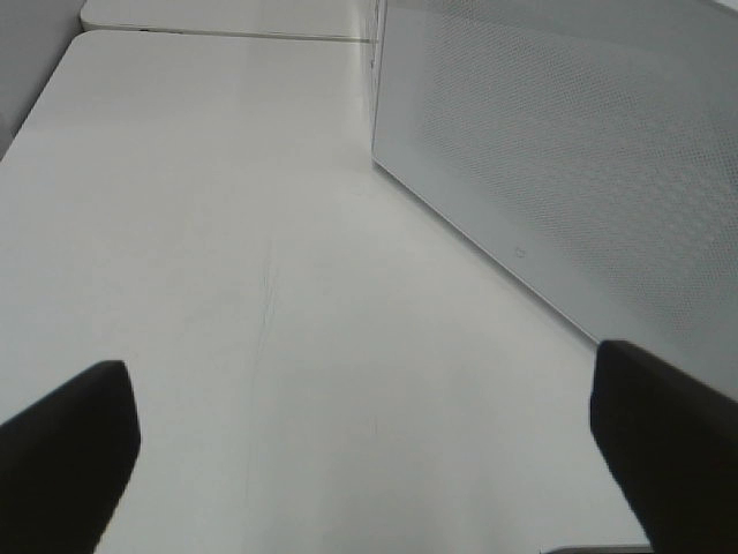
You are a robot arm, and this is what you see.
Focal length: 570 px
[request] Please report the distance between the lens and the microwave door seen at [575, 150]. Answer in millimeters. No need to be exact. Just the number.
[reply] 350
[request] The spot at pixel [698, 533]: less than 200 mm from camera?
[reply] yes
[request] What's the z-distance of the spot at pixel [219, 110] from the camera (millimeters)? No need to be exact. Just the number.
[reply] 582
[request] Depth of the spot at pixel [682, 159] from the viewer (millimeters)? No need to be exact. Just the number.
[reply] 301
